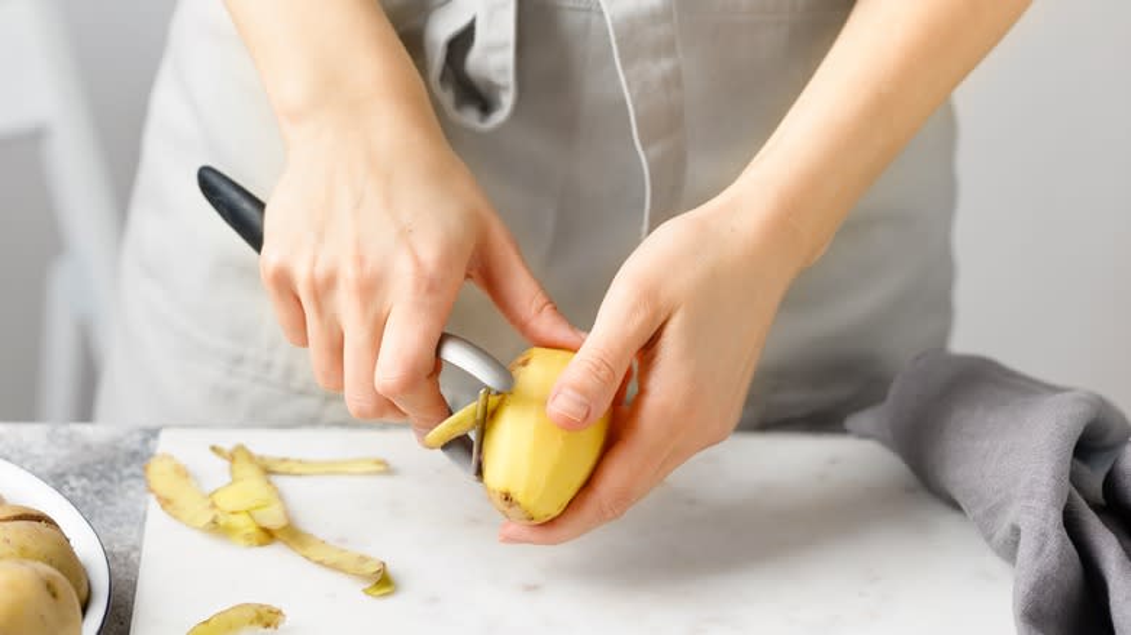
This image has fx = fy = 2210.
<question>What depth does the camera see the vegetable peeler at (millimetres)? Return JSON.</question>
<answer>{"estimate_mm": 925}</answer>
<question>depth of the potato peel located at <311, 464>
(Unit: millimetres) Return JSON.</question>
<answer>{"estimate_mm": 1017}</answer>
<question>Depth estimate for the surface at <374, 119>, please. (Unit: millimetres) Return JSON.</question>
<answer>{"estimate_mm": 972}</answer>
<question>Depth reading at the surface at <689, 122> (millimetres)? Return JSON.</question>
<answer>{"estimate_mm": 1077}</answer>
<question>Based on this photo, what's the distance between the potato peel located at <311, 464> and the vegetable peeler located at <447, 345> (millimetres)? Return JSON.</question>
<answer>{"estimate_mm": 127}</answer>
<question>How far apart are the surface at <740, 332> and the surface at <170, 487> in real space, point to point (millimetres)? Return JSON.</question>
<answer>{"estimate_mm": 264}</answer>
